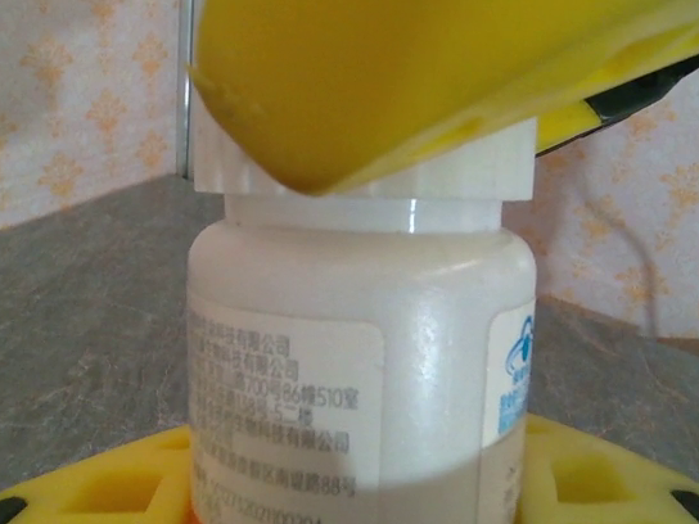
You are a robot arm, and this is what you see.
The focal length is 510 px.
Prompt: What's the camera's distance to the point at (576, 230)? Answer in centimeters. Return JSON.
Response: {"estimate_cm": 59.1}

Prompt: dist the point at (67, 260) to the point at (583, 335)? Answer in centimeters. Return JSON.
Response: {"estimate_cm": 52.6}

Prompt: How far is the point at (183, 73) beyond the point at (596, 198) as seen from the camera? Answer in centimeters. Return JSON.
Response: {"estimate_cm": 11.0}

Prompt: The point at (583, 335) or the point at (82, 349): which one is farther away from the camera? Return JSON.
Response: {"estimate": "point at (583, 335)"}

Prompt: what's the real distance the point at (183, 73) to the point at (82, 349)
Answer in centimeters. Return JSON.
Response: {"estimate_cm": 43.8}

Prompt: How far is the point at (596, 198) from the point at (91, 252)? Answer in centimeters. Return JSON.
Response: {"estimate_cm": 54.6}

